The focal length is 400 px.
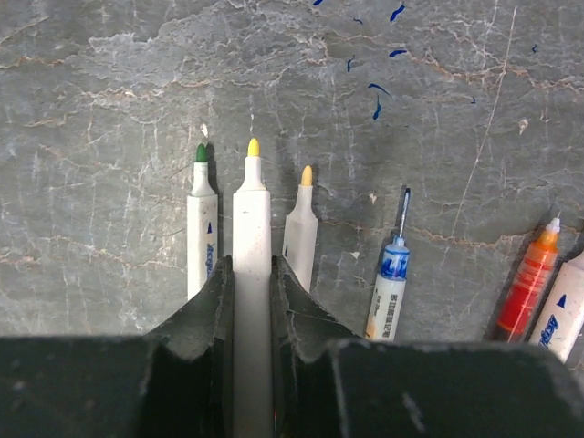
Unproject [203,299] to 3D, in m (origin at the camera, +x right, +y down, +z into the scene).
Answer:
(-0.023, 0.021, 0.099)

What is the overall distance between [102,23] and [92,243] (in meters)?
0.094

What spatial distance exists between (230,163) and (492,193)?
0.101 meters

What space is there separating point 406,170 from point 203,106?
0.274 feet

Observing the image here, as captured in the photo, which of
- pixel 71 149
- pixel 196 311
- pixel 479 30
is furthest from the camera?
pixel 71 149

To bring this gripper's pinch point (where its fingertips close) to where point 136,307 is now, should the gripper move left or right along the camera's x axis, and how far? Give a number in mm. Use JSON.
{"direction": "left", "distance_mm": 59}

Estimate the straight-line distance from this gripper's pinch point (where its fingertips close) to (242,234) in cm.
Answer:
2.5

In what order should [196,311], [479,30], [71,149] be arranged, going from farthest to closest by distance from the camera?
1. [71,149]
2. [479,30]
3. [196,311]

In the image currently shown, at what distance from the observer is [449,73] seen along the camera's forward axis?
147 mm

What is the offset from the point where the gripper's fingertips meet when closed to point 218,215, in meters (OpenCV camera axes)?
(-0.017, -0.019, 0.016)

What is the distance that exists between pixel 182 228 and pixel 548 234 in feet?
0.464

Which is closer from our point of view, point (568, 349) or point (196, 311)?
point (196, 311)

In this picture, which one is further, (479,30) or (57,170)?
(57,170)

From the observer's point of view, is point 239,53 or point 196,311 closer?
point 196,311

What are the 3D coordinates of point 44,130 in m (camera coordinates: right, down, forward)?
(-0.109, -0.039, 0.165)

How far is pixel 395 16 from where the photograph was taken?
0.473ft

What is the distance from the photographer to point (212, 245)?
0.162 metres

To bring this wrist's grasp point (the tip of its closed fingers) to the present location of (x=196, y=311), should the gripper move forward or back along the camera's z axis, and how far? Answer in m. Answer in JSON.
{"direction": "back", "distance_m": 0.058}

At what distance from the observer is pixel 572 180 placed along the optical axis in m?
0.151

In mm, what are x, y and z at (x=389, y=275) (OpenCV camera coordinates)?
(37, 22, 156)

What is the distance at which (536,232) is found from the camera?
0.510 ft

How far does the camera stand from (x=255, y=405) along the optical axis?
10.7 cm

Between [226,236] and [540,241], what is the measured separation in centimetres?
11.9

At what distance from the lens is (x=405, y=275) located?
0.518 feet

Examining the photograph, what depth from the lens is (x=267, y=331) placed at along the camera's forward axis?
0.383 ft

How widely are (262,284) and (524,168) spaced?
10.6cm

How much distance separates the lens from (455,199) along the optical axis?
156mm
